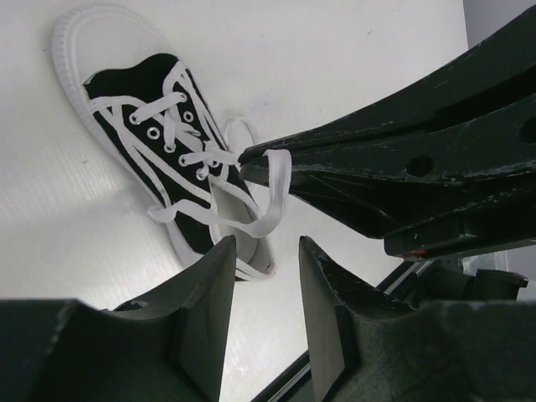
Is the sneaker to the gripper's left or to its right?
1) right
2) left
2
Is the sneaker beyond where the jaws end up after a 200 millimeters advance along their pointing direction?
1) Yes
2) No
2
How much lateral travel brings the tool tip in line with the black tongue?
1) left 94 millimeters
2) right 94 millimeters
1
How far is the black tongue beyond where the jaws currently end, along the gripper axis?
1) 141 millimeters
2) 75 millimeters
1
